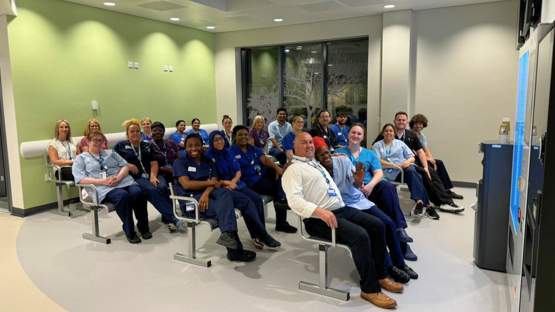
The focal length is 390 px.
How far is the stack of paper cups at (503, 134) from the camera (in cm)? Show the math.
Endpoints: (504, 124), (503, 144)
Actual size ≈ 17.1 cm
Size in pixels = sqrt((504 - 503)^2 + (144 - 124)^2) = 20 px
Distance from the camera = focal length * actual size / size in pixels = 390 * 17.1 / 20 = 333.5 cm
